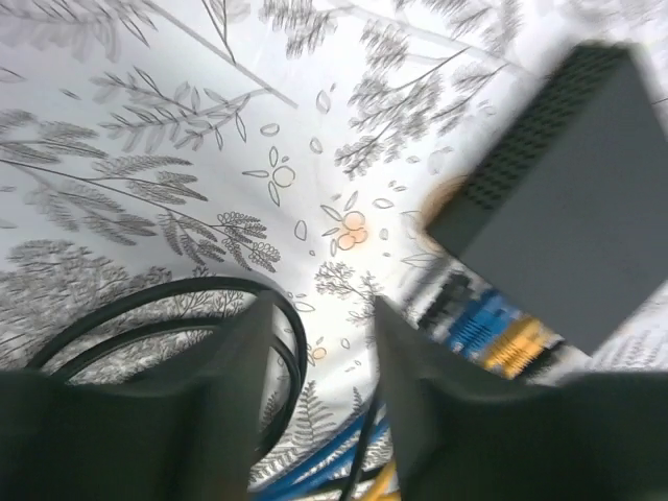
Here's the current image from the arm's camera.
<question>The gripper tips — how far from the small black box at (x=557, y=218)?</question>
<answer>approx. 4.3 inches</answer>
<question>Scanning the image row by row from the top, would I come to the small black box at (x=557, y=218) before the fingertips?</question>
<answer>yes</answer>
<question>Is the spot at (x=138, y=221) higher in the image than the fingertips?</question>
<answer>yes</answer>
